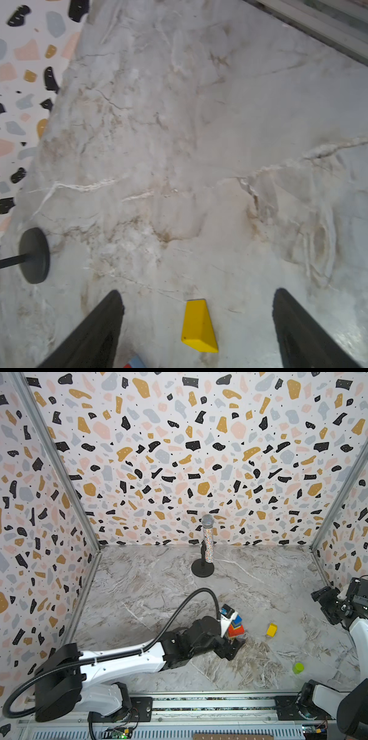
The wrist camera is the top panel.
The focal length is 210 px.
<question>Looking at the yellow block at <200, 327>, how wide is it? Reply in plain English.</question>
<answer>It's about 1.4 inches across.</answer>
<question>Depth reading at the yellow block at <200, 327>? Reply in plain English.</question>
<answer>About 9.3 inches from the camera.</answer>
